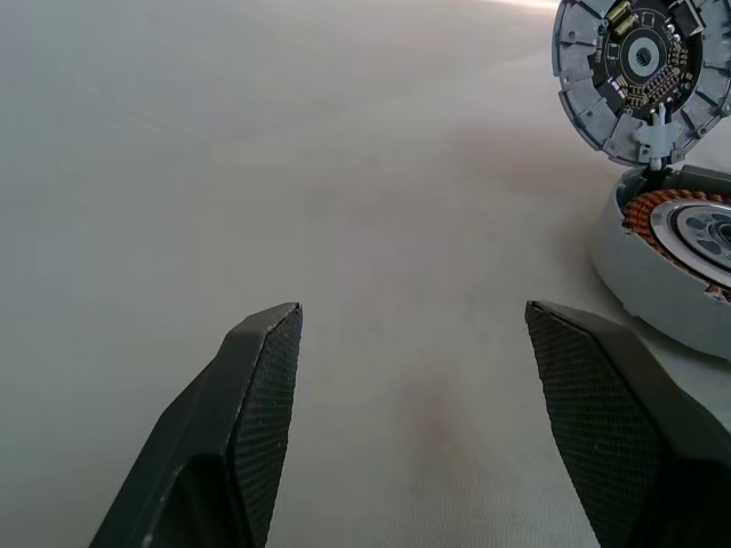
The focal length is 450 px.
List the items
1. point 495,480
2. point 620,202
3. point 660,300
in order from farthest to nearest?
1. point 620,202
2. point 660,300
3. point 495,480

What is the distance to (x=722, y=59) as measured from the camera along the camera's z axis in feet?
0.631

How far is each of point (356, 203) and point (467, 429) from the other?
0.116 metres

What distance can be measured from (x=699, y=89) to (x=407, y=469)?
0.670ft

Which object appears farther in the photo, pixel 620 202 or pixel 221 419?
pixel 620 202

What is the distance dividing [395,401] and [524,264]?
0.285ft

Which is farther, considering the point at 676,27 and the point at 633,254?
the point at 676,27

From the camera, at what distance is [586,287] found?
0.577ft

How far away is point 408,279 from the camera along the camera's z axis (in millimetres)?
172

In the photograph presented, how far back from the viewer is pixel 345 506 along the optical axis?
0.108 meters

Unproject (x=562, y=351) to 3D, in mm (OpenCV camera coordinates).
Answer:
(38, 15, 86)

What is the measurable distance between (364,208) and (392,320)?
6.8 cm

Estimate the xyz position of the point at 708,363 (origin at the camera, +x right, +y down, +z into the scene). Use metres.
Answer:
(0.117, 0.030, 0.150)

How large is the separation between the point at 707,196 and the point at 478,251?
0.103 m

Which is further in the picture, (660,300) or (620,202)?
(620,202)

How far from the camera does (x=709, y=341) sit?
142mm

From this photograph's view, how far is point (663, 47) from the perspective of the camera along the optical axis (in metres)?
0.191

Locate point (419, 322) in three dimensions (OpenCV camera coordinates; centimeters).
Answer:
(1.8, 1.6, 15.6)

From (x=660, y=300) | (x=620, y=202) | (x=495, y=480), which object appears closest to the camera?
(x=495, y=480)

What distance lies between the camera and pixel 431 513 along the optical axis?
0.358ft

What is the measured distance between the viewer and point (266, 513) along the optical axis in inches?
2.82

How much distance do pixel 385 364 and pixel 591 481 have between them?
0.074 meters

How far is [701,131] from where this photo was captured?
0.639ft
